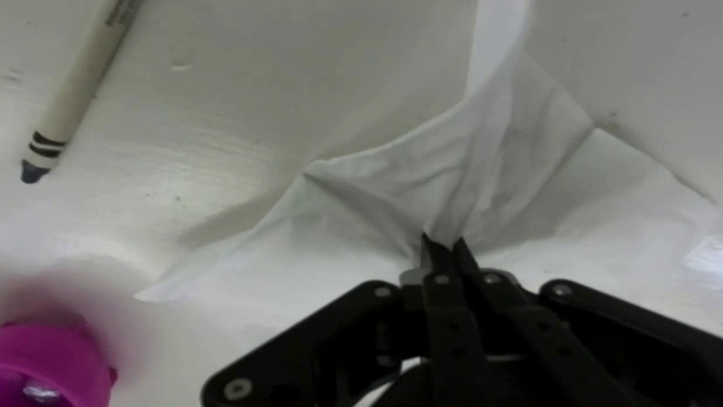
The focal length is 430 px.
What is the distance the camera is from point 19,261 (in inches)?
6.32

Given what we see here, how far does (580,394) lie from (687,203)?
5.42 inches

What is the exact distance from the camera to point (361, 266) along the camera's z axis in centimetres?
17.3

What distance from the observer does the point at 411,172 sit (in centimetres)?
15.4

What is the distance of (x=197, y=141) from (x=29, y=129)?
0.05m

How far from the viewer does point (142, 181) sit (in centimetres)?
15.3

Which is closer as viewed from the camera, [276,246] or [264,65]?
[264,65]

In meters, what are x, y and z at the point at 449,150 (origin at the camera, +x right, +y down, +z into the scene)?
(0.031, -0.019, 0.151)

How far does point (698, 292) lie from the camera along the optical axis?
195mm

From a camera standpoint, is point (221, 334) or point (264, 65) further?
point (221, 334)

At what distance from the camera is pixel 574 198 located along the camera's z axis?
16.3 cm

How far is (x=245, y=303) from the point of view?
0.580 feet

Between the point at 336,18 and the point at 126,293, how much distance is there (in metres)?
0.13

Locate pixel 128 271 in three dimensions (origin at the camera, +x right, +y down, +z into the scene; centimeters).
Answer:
(-9.0, 2.6, 16.6)

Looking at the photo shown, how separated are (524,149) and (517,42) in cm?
3.7

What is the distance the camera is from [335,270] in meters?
0.17
